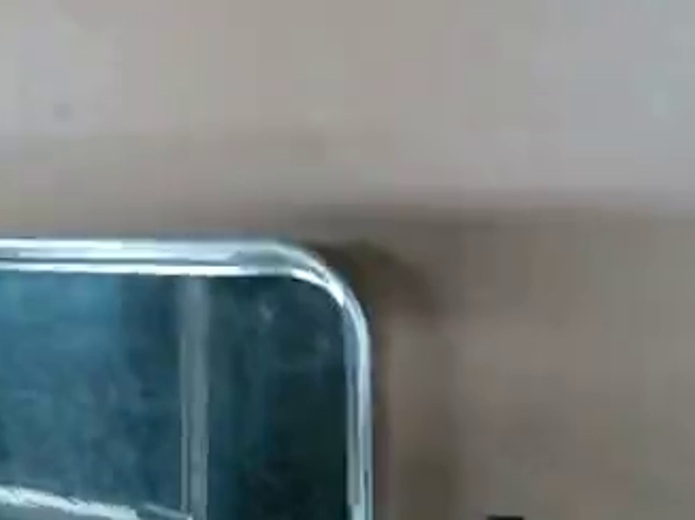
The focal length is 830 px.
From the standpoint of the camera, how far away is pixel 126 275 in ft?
0.870

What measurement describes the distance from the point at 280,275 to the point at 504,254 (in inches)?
2.61

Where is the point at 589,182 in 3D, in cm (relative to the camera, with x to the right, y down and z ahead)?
(6.4, -2.1, 22.5)

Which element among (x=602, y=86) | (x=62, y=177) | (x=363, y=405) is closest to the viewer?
(x=602, y=86)

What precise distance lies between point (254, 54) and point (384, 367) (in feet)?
0.334

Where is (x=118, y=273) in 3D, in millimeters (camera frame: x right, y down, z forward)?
(-75, 5, 266)

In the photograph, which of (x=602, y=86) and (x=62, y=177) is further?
(x=62, y=177)

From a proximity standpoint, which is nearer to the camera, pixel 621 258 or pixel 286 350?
pixel 621 258

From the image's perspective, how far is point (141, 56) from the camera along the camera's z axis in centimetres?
25.8

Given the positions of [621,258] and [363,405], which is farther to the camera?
[363,405]

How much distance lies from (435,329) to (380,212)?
0.123 feet

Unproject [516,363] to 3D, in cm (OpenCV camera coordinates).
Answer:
(4.7, 2.9, 23.5)

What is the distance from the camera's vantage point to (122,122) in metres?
0.263

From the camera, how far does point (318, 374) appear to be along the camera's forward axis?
0.822 ft

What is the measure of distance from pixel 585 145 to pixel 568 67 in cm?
2.2

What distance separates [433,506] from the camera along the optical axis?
0.811ft

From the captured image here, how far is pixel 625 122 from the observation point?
22.0cm

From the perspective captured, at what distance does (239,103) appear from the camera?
0.251m

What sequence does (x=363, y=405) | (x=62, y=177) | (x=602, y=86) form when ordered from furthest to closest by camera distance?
(x=62, y=177) → (x=363, y=405) → (x=602, y=86)

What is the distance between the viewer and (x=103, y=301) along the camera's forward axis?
0.269m

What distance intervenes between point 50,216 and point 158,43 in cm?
7.0

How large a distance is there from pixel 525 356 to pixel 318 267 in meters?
0.064

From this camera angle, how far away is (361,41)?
23.8 centimetres
